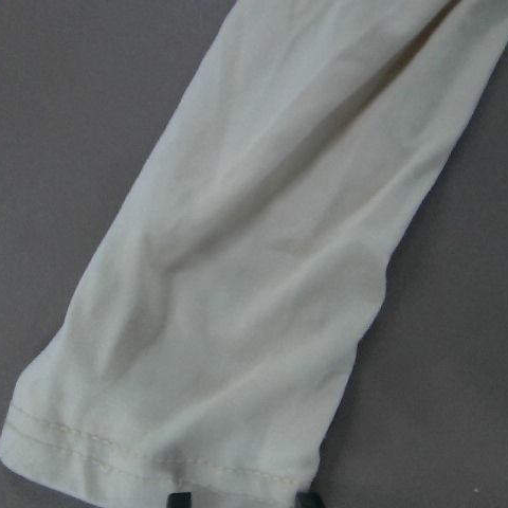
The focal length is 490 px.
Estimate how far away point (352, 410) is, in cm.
16.0
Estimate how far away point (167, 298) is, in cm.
15.9
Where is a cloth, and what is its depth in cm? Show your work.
Pixel: (194, 369)
Endpoints: (137, 177), (385, 287)
Size in pixels = √((385 − 137)² + (287 − 177)²) = 271 px
Actual size ≈ 8.7 cm
Distance = focal length × actual size / size in pixels = 490 × 8.7 / 271 = 15.7 cm
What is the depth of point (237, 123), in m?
0.162
